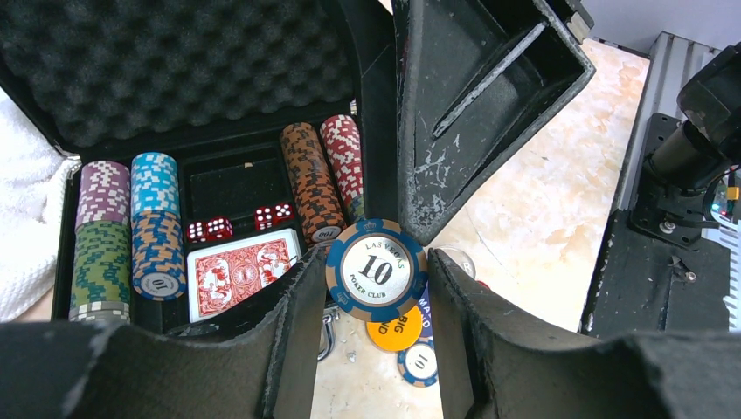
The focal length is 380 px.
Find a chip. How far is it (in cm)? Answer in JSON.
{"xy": [377, 259], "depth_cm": 14.5}
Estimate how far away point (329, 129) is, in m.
0.392
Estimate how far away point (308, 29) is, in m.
0.351
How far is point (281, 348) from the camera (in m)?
0.073
